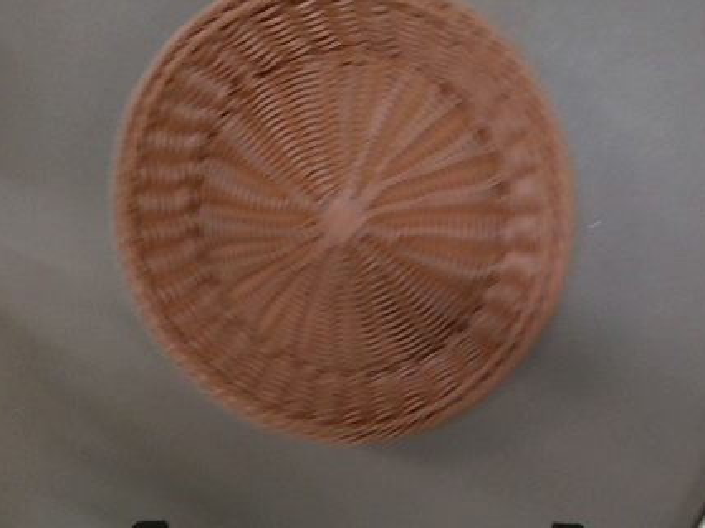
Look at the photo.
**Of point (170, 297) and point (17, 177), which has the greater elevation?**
Point (170, 297).

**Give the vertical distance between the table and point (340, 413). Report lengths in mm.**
Around 45 mm.

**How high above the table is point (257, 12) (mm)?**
Around 45 mm.

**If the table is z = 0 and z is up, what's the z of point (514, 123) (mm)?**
Around 35 mm.

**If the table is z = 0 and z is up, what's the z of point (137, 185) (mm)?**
Around 48 mm.

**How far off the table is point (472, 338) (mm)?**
Around 28 mm.

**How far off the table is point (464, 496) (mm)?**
Around 0 mm.

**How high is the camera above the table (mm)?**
Around 443 mm.

